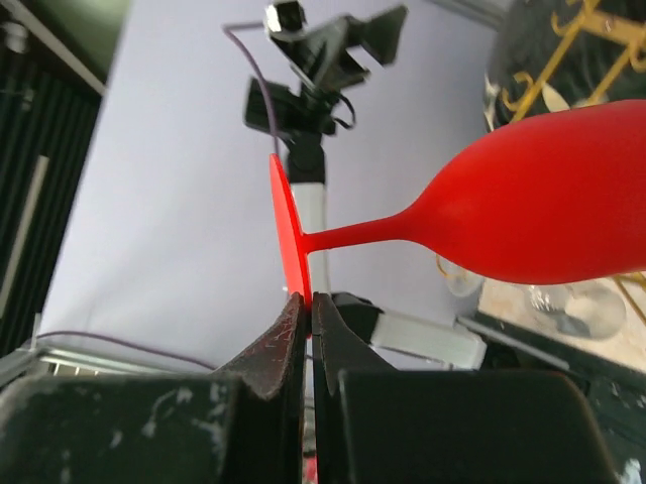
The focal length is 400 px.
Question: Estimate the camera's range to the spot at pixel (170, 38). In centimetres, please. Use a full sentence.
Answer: From the lens, the spot at pixel (170, 38) is about 83.8 cm away.

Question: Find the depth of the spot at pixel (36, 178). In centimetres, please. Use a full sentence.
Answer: From the viewpoint of this photo, the spot at pixel (36, 178) is 254.5 cm away.

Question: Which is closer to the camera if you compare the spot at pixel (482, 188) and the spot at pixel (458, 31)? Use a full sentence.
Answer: Of the spot at pixel (458, 31) and the spot at pixel (482, 188), the one nearer the lens is the spot at pixel (482, 188).

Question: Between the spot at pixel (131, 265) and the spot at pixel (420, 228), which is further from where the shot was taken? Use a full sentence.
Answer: Given the spot at pixel (420, 228) and the spot at pixel (131, 265), the farther one from the lens is the spot at pixel (131, 265).

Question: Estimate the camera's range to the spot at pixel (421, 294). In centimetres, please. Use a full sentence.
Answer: The distance from the camera to the spot at pixel (421, 294) comes out to 97.6 cm.

